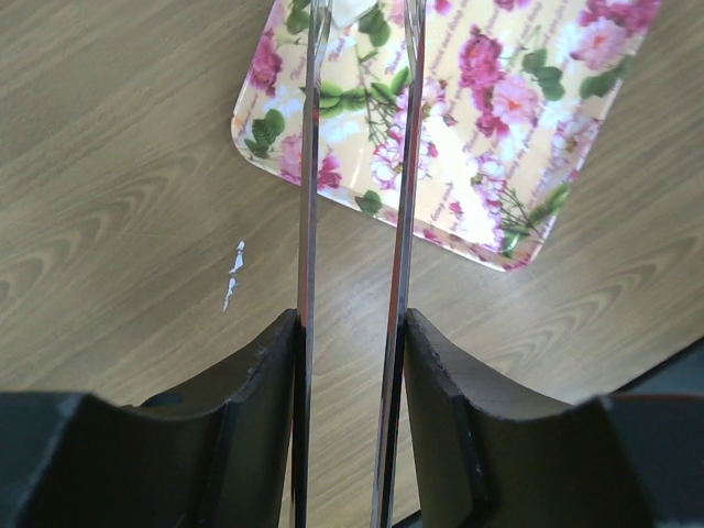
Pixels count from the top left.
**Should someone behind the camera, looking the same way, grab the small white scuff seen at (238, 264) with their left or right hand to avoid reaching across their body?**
Left.

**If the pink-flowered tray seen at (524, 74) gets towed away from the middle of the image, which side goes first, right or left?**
Right.

